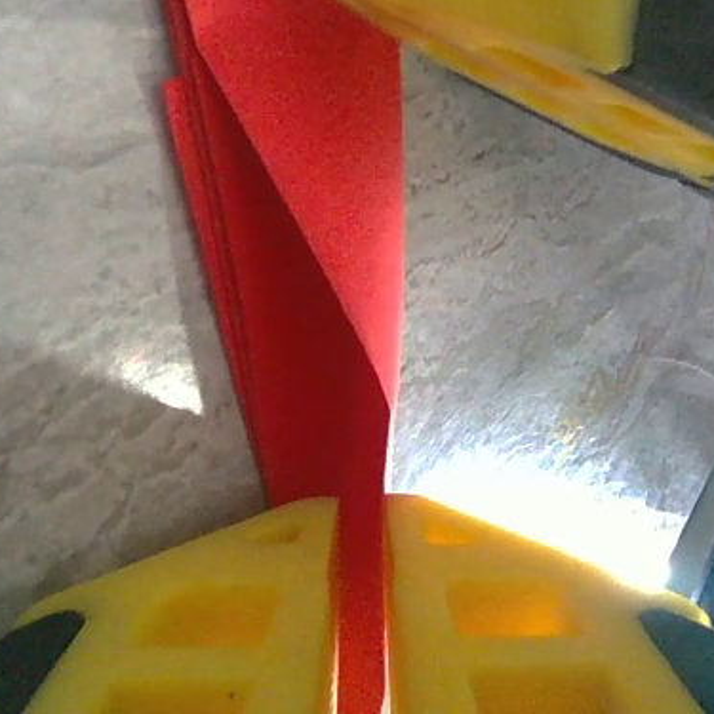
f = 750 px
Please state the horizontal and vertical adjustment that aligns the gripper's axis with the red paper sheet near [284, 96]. 0.8 centimeters left, 5.2 centimeters up
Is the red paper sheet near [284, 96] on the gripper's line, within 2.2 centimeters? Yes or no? no
